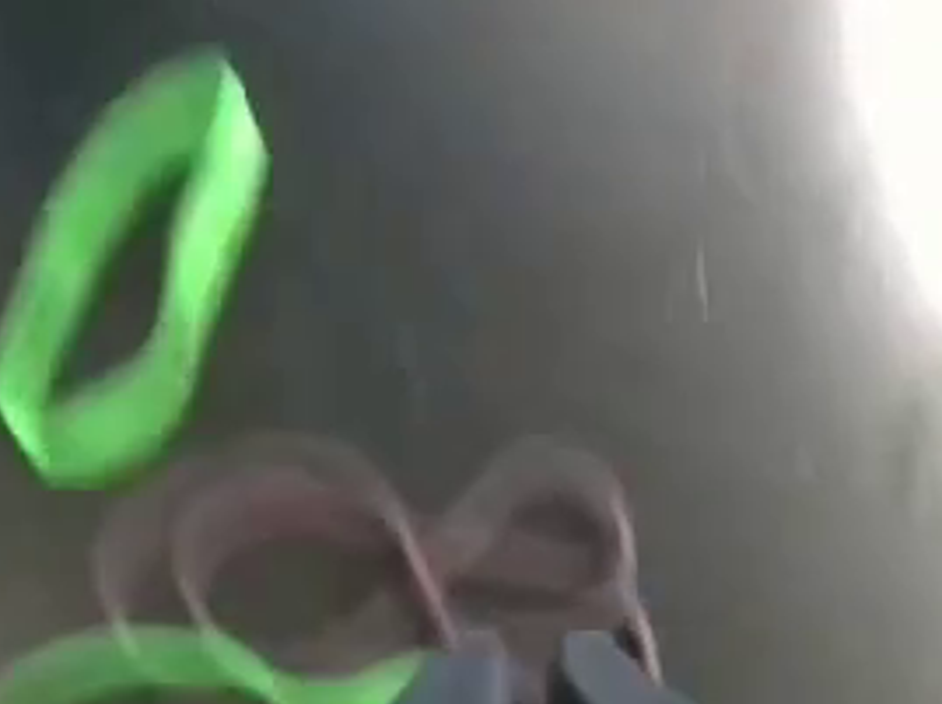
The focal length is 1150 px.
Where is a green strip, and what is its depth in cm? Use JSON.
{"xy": [173, 131], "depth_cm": 21.1}
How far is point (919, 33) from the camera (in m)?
0.263
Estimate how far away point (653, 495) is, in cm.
20.2
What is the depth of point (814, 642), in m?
0.197
